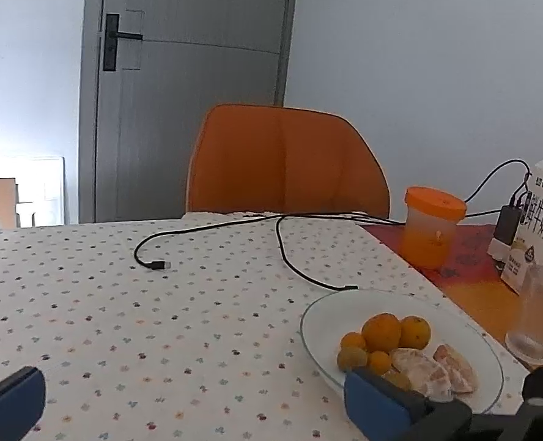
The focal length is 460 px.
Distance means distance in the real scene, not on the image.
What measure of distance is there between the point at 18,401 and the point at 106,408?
9.39 inches

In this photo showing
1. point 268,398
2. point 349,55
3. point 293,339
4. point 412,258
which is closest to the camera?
point 268,398

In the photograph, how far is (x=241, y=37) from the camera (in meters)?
1.834

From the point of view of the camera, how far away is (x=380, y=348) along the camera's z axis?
1.387ft

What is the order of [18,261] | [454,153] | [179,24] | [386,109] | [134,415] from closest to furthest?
[134,415] < [18,261] < [454,153] < [386,109] < [179,24]

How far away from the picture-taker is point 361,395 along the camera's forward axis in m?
0.124

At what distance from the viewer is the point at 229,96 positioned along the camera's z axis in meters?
1.905

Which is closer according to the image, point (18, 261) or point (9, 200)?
point (18, 261)

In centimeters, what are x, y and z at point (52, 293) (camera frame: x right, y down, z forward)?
(-23.8, 7.8, 45.2)

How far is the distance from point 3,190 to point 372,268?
1521 mm

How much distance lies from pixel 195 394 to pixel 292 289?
8.75 inches

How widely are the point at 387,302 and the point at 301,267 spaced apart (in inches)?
6.05

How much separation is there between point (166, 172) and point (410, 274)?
1.443 metres

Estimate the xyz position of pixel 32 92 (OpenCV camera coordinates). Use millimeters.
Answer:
(-907, -521, 1547)

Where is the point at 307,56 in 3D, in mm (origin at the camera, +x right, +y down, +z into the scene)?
(164, -680, 1810)

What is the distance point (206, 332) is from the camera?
1.432 feet

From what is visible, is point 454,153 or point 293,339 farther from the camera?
point 454,153

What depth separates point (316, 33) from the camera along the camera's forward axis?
1.744 metres

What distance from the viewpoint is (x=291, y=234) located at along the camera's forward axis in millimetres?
717

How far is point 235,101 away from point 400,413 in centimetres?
191.8

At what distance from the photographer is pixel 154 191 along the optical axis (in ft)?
6.249

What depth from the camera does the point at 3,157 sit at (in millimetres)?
1576
